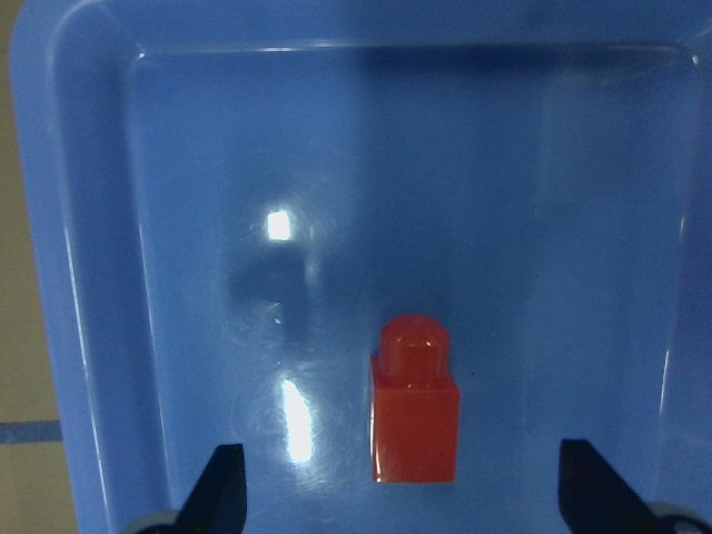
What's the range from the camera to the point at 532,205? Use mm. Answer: Approx. 201 mm.
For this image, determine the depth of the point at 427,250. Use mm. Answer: Approx. 203 mm.
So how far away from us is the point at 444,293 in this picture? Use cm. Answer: Approx. 20.8 cm.
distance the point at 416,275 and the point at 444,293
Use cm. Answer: Approx. 1.4 cm.
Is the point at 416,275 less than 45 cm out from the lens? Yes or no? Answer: Yes.
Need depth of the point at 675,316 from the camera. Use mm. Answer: Approx. 210 mm.
